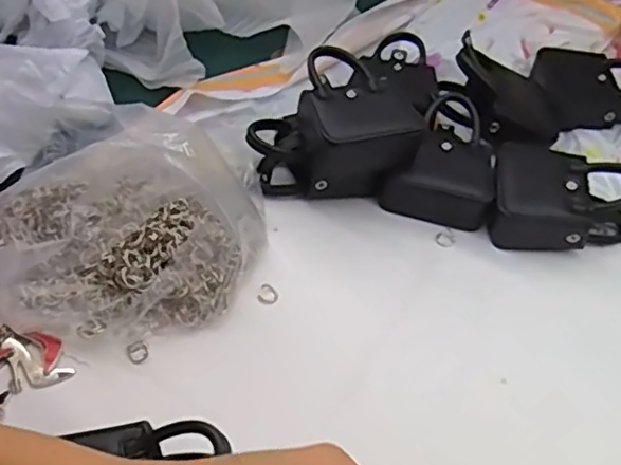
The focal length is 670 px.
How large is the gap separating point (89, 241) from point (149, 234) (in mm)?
38

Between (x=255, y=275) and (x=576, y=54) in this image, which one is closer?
(x=255, y=275)

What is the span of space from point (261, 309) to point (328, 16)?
0.347 meters

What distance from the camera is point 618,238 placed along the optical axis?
1.615 feet

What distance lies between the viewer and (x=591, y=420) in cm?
39.6

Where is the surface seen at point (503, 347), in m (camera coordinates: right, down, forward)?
(0.118, 0.070, 0.418)

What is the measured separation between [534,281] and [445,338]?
84 millimetres

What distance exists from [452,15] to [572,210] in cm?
28.9

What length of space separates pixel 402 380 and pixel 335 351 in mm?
43

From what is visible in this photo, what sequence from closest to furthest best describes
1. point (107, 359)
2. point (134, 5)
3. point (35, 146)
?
point (107, 359) → point (35, 146) → point (134, 5)

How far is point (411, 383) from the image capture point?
1.314 ft

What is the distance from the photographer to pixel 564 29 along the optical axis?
2.103 feet

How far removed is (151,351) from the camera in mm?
395

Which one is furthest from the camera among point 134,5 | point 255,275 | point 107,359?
point 134,5

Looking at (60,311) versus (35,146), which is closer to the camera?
(60,311)

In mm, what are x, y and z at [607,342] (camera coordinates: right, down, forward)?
(186, 69, 431)

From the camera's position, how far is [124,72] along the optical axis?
599mm

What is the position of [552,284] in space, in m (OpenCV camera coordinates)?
(0.163, 0.035, 0.460)

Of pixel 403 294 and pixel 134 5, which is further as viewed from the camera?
pixel 134 5

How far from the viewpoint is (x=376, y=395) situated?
39.5 centimetres

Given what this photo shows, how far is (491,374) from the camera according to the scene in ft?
1.332

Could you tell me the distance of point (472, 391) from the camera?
400mm

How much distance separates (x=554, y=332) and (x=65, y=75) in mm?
395
